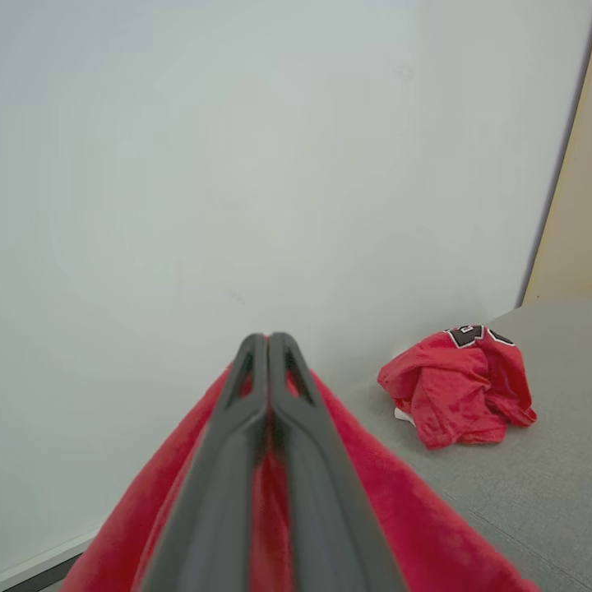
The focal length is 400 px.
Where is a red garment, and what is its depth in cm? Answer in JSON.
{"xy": [453, 381], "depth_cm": 49.0}
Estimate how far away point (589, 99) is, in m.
1.146
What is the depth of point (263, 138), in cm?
63.3
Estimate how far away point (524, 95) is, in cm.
107.6
